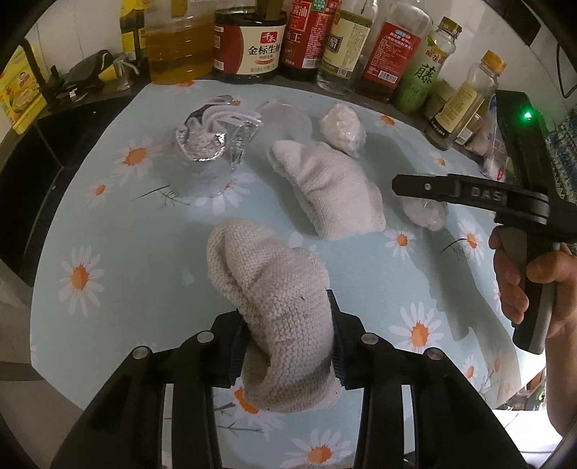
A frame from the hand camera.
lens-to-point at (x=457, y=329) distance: 0.168 meters
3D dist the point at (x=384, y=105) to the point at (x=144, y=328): 0.427 meters
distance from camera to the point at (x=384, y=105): 0.296 meters
